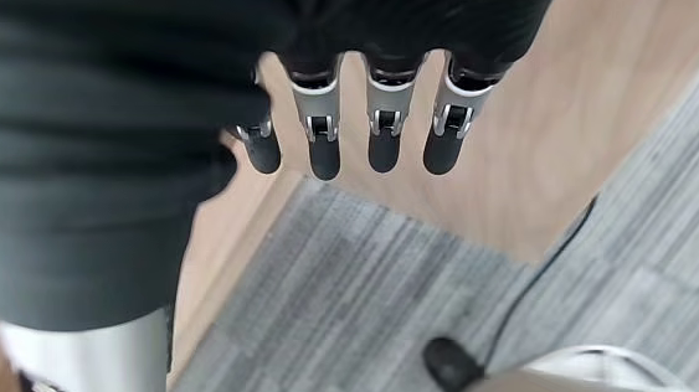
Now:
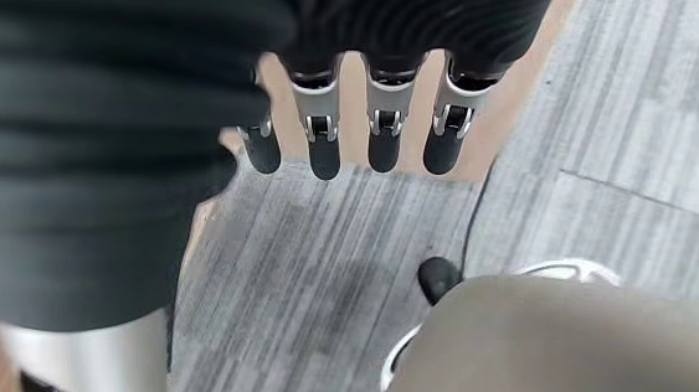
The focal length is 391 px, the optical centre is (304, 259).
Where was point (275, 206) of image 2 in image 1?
[325, 236]
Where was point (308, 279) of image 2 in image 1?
[340, 314]
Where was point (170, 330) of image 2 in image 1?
on the gripper
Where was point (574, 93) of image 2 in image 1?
[686, 174]
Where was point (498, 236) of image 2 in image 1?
[547, 319]
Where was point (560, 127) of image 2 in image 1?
[657, 211]
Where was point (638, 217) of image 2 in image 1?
out of view
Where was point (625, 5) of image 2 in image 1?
out of view
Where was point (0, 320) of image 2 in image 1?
on the gripper
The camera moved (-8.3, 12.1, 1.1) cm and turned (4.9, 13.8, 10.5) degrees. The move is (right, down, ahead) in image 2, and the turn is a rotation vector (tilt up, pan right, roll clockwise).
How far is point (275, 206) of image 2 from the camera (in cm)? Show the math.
In image 1: (325, 236)
Lens distortion: small
Without the rotation = (325, 236) rotated by (-4.9, -13.8, -10.5) degrees = (229, 275)
Parallax in y = 275 - 206 = 69 px
Pixels from centre = 275 - 259 = 16 px
Depth = (focal length · move down - pixels from centre · move ahead) / parallax = (391 · 12.1 - 16 · 1.1) / 69 = (4731.1 - 17.6) / 69 = 4713.5 / 69 = 68.3 cm
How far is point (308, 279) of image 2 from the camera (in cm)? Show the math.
In image 1: (340, 314)
Lens distortion: small
Without the rotation = (340, 314) rotated by (-4.9, -13.8, -10.5) degrees = (258, 350)
Parallax in y = 350 - 279 = 71 px
Pixels from centre = 350 - 259 = 91 px
Depth = (focal length · move down - pixels from centre · move ahead) / parallax = (391 · 12.1 - 91 · 1.1) / 71 = (4731.1 - 100.1) / 71 = 4631 / 71 = 65.2 cm
